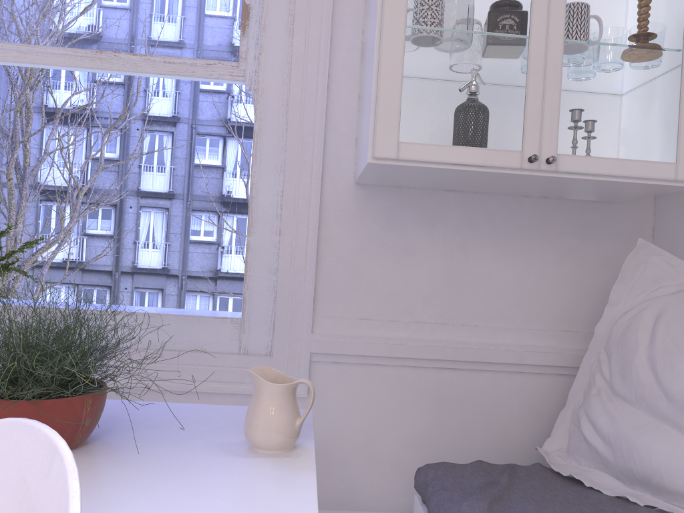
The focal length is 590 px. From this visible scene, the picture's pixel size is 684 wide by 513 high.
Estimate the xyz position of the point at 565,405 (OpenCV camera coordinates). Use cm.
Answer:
(65, 43, 172)

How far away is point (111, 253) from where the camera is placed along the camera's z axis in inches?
197

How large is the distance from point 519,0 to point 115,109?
4341 mm

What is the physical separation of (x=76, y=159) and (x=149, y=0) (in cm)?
350

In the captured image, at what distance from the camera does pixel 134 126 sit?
5.03 metres

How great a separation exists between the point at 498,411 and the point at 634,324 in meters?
0.49

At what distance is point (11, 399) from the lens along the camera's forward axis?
1051 millimetres

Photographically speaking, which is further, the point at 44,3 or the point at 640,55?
the point at 44,3

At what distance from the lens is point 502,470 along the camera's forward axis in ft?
5.03

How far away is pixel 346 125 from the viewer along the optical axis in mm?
1788

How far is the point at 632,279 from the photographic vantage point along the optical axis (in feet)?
5.39

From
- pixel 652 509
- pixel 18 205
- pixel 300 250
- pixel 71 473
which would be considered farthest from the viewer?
pixel 18 205

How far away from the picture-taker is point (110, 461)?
41.1 inches

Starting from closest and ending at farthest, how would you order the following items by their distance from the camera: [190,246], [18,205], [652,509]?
1. [652,509]
2. [18,205]
3. [190,246]

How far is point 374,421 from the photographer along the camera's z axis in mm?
1790

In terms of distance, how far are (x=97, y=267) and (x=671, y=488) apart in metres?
4.65

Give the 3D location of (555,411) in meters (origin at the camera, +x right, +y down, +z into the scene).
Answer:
(0.66, 0.48, 1.83)

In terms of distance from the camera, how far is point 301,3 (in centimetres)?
178

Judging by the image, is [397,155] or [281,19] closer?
[397,155]

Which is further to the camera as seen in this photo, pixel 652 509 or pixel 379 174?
pixel 379 174

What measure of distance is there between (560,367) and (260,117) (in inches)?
47.0

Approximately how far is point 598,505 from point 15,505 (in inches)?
49.4

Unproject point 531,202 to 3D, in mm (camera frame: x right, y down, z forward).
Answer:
(583, -166, 1824)
